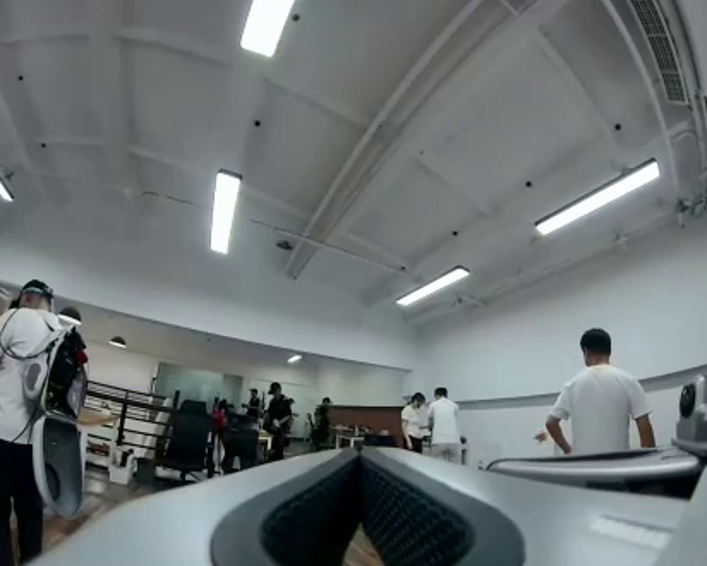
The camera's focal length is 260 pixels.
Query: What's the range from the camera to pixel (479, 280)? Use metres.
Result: 4.16
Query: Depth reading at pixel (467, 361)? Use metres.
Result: 4.26
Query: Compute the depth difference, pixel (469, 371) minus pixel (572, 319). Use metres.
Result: 1.19
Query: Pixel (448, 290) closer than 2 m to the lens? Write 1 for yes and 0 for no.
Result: 0
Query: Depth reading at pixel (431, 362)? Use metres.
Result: 4.94
